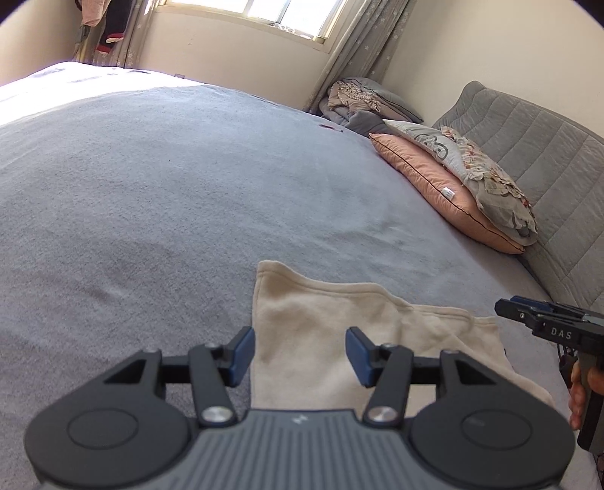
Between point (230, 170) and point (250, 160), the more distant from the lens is point (250, 160).
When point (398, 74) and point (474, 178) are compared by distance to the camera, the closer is point (474, 178).
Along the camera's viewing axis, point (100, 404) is 5.3 centimetres out.
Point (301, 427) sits 5.6 centimetres from the camera.
